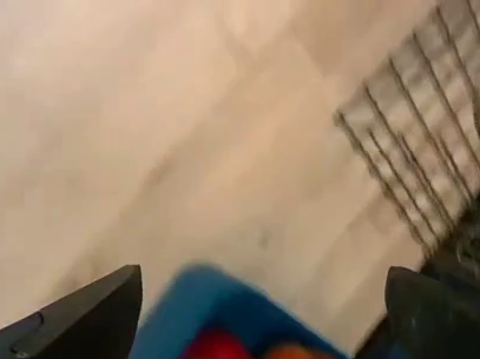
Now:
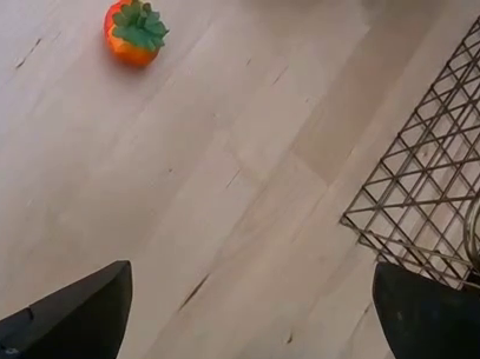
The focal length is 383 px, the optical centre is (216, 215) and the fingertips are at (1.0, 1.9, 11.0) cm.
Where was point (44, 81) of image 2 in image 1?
out of view
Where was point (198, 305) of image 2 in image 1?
[163, 191]
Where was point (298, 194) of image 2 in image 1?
[292, 83]
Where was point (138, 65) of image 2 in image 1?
out of view
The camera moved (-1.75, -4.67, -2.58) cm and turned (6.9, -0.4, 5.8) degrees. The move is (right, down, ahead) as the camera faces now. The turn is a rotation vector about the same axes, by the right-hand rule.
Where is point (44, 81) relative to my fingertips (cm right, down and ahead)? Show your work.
Match in image 1: out of view, so can't triangulate
Depth ≈ 21.4 cm
Right of the camera = (x - centre x) · depth / focal length = (44 - 216) · 21.4 / 383 = -9.6 cm
Down from the camera = (y - centre y) · depth / focal length = (81 - 215) · 21.4 / 383 = -7.5 cm
Offset = (right, down, depth) - fingertips = (-9.6, -7.5, 21.4) - (1.0, 1.9, 11.0) = (-10.6, -9.4, 10.4) cm
If I closed now, would that point be between the fingertips? no
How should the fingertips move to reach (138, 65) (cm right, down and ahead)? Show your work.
Match in image 1: out of view, so can't triangulate
Depth ≈ 22.5 cm
Right of the camera = (x - centre x) · depth / focal length = (138 - 216) · 22.5 / 383 = -4.6 cm
Down from the camera = (y - centre y) · depth / focal length = (65 - 215) · 22.5 / 383 = -8.8 cm
Offset = (right, down, depth) - fingertips = (-4.6, -8.8, 22.5) - (1.0, 1.9, 11.0) = (-5.6, -10.7, 11.5) cm
If I closed now, would that point be between the fingertips? no
